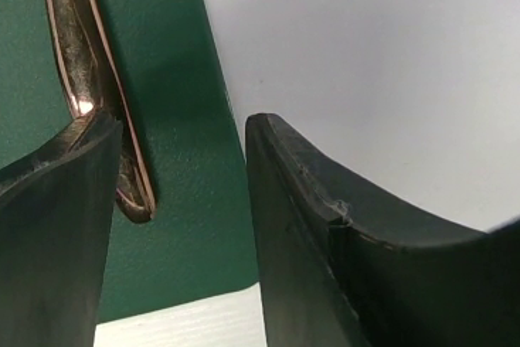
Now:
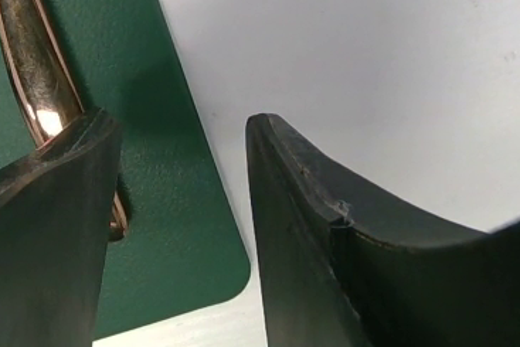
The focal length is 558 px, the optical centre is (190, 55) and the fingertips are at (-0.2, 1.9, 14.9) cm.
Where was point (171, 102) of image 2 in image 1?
[203, 89]
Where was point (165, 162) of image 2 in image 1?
[195, 149]
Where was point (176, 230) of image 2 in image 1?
[200, 216]
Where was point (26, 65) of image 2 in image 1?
[72, 47]
